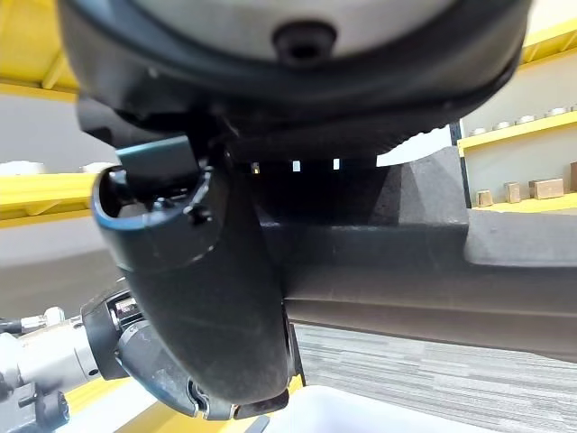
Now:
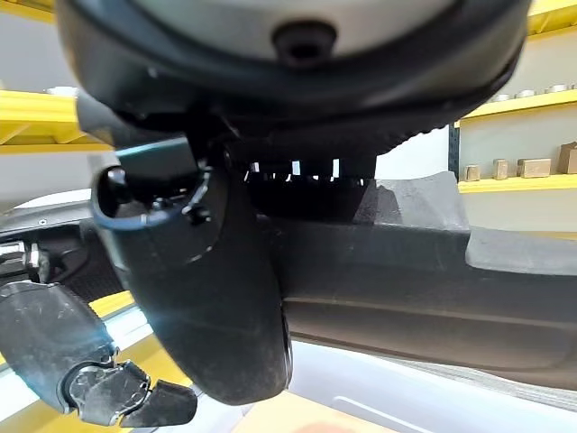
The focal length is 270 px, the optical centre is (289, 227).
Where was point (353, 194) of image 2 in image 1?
on the gripper
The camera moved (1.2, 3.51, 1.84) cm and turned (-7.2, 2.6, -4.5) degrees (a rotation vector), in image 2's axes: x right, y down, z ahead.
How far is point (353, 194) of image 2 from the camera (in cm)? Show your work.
In image 1: it moves with the camera, so can't triangulate
Estimated depth ≈ 9.6 cm
